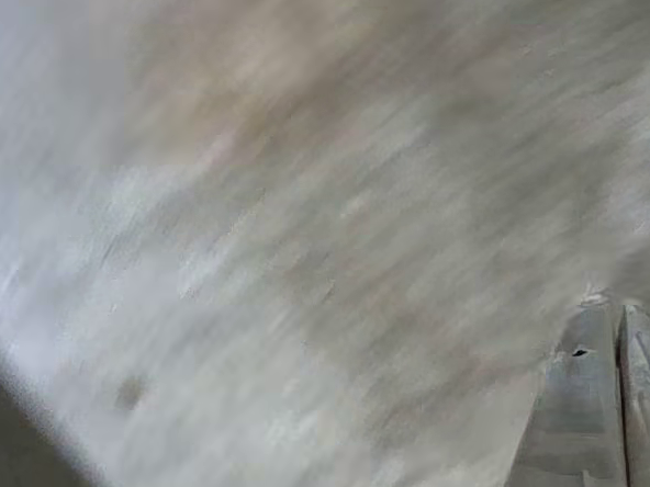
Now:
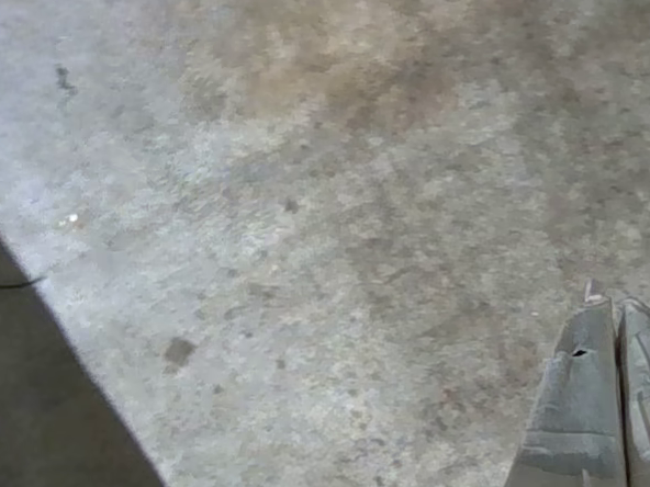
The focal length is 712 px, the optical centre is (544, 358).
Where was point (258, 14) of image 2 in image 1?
[163, 55]
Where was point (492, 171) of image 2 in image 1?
[407, 183]
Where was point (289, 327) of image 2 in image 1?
[232, 357]
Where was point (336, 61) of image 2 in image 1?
[241, 94]
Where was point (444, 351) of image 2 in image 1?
[385, 364]
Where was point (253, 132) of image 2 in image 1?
[169, 174]
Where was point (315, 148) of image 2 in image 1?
[232, 182]
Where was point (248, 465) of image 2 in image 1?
out of view
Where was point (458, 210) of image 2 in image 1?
[380, 224]
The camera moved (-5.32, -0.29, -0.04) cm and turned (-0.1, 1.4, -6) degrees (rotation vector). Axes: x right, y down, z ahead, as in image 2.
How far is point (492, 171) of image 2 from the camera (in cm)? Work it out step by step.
Same point in image 1: (407, 183)
Lens distortion: small
Without the rotation = (407, 183) rotated by (0.1, -1.4, 6) degrees = (408, 167)
Shift in x = 408 − 492 = -84 px
Pixels from centre = 408 − 544 = -136 px
Depth = (focal length × move right − pixels from centre × move ahead) / shift = (712 × (-5.32) − (-136) × (-0.04)) / (-84) = (-3787.84 − 5.44) / (-84) = -3793.28 / (-84) = 45.2 cm
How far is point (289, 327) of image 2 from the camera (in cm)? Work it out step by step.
Same point in image 1: (232, 357)
Lens distortion: small
Without the rotation = (232, 357) rotated by (0.1, -1.4, 6) degrees = (213, 322)
Shift in x = 213 − 289 = -76 px
Pixels from centre = 213 − 544 = -331 px
Depth = (focal length × move right − pixels from centre × move ahead) / shift = (712 × (-5.32) − (-331) × (-0.04)) / (-76) = (-3787.84 − 13.24) / (-76) = -3801.08 / (-76) = 50.0 cm
